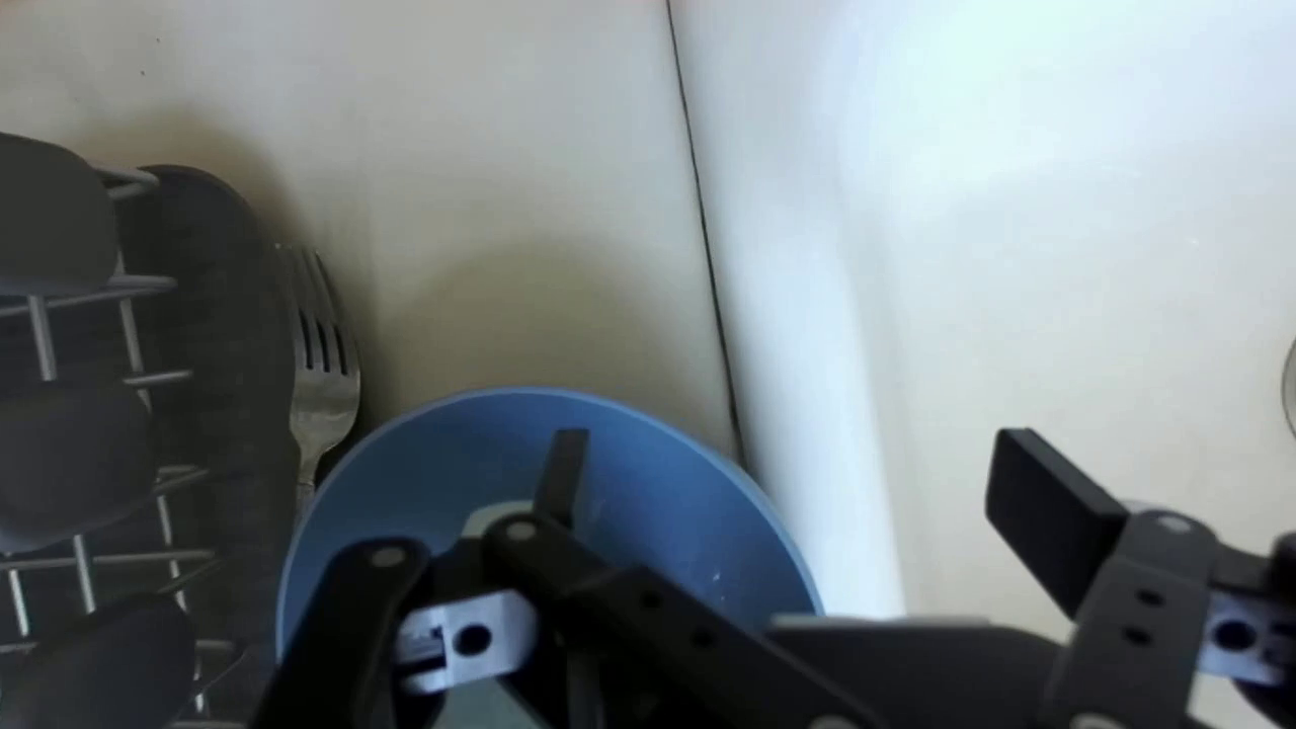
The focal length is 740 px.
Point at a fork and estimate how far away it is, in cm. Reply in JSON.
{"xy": [325, 380], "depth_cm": 27.0}
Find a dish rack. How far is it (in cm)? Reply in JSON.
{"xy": [81, 560], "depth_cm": 26.2}
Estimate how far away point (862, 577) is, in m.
0.24
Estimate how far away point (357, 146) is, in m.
0.28
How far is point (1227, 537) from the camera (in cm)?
40.1
